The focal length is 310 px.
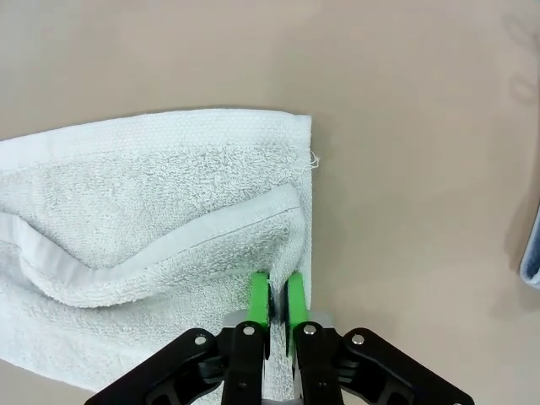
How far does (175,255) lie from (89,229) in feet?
0.183

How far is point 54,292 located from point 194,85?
146 mm

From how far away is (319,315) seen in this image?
0.114 metres

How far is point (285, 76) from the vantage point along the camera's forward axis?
0.133 metres

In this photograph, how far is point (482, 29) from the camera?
124 mm

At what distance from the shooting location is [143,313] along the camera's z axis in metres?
0.153

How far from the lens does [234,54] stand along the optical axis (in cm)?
13.1

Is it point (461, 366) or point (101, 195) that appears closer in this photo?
point (101, 195)

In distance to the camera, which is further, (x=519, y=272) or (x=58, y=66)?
(x=519, y=272)

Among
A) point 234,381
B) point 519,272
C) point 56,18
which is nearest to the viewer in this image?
point 234,381

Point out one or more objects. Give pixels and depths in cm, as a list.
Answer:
- blue-grey towel (531, 254): 15.5 cm

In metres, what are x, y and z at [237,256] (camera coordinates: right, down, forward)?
(-0.015, 0.022, 0.140)

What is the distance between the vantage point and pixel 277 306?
0.141 meters

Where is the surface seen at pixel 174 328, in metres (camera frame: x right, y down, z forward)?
(-0.053, 0.066, 0.155)

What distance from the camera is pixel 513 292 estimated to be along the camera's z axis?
16.6 cm

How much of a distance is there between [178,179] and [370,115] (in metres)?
0.099

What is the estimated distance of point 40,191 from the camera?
0.464 ft

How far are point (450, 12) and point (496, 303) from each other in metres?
0.191
